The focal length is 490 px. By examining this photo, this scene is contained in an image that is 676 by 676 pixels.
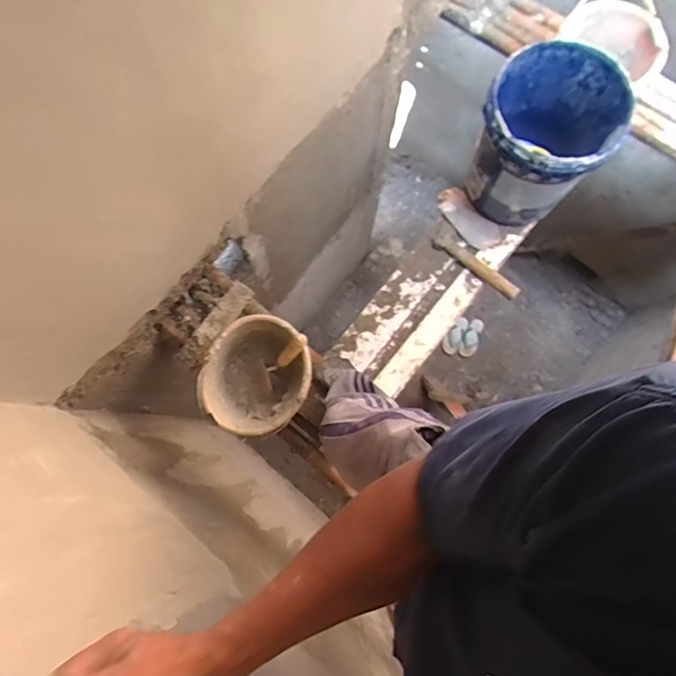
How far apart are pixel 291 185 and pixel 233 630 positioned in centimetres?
113.6

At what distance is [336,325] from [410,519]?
7.439 ft

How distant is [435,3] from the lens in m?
1.258

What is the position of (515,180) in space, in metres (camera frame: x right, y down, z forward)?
(0.391, -0.345, 1.067)

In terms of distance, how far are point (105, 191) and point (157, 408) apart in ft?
3.344

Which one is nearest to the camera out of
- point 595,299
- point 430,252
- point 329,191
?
point 430,252

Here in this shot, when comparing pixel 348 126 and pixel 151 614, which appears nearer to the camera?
pixel 151 614

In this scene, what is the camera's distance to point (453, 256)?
125.5cm

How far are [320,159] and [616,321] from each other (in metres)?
1.849

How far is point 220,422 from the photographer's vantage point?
3.640 ft

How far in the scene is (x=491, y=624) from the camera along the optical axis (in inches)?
11.46

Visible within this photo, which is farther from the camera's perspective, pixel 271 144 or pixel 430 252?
pixel 430 252

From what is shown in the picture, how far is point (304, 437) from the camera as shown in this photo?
1.264m

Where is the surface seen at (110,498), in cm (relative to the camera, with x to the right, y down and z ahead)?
(-43.9, 31.0, 93.9)

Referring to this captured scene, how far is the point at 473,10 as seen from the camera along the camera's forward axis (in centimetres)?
131.2

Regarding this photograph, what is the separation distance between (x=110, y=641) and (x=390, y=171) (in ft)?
8.993

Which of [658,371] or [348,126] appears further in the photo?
[348,126]

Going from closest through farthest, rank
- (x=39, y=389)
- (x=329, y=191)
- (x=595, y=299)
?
(x=39, y=389)
(x=329, y=191)
(x=595, y=299)

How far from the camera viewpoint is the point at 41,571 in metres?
0.653

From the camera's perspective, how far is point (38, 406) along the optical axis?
3.374 ft

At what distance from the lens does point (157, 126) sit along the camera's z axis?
75.7 centimetres

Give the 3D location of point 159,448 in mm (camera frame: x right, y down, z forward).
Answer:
(-519, 320, 1412)

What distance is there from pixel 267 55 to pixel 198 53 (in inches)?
6.62
